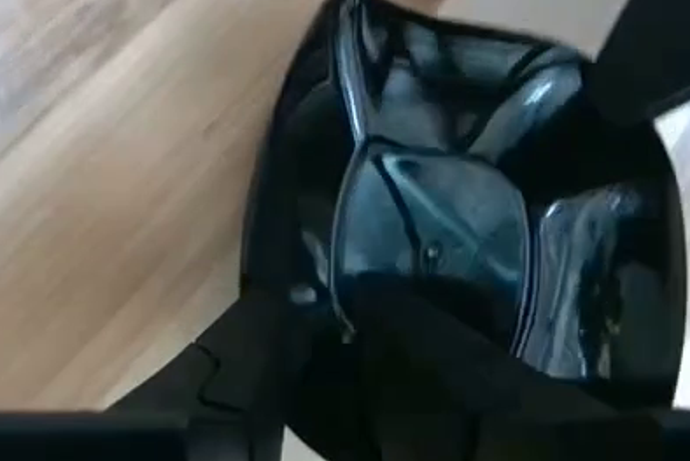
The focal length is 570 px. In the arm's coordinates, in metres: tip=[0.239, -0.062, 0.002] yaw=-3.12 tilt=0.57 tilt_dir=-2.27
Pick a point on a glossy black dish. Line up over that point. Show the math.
Glossy black dish: at (480, 258)
Where the gripper would land: (292, 294)
Error right in the image ≈ 0.022 m
Error up in the image ≈ 0.009 m
Image right, in the arm's axes = (cos(yaw), sin(yaw)) = (cos(-3.12), sin(-3.12)) = (-1.000, -0.022)
Image up, in the arm's axes = (-sin(yaw), cos(yaw)) = (0.022, -1.000)
Move = error right × image right + error up × image up = 0.022 × (-1.000, -0.022) + 0.009 × (0.022, -1.000) = (-0.022, -0.009) m
New position = tip + move = (0.239, -0.062) + (-0.022, -0.009) = (0.217, -0.071) m
Length of the move = √((-0.022)² + (-0.009)²) = 0.024 m
Lined up already (within 0.02 m)? 0.024 ≥ 0.02, so no
